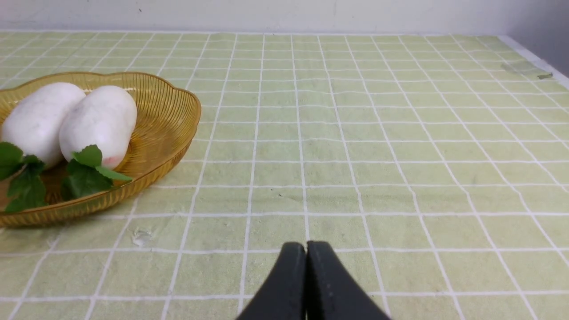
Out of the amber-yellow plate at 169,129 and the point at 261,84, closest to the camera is the amber-yellow plate at 169,129.
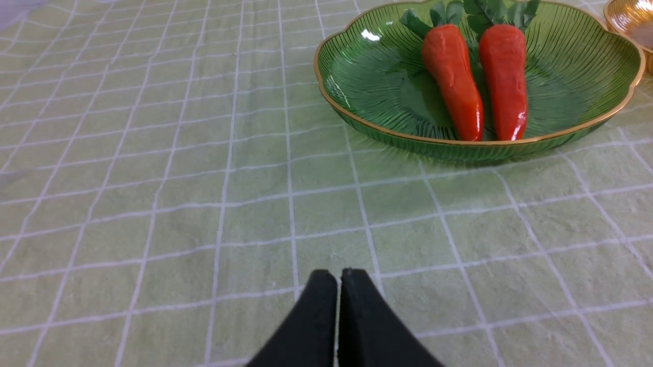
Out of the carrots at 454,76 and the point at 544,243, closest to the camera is the point at 544,243.
